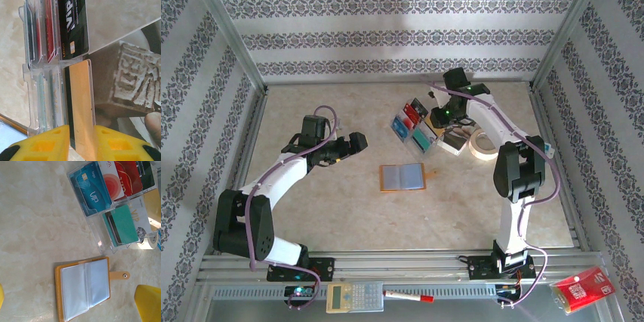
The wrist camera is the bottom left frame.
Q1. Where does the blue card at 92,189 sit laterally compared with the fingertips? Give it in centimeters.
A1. About 4.5 cm right.

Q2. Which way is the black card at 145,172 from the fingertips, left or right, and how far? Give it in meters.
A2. Roughly 0.151 m right.

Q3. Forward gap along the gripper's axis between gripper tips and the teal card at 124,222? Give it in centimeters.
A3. Looks like 20.3 cm.

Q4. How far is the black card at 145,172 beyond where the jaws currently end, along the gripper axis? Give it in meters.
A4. Close to 0.224 m.

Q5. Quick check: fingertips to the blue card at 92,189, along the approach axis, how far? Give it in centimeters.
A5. Close to 20.9 cm.

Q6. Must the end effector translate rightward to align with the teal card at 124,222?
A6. yes

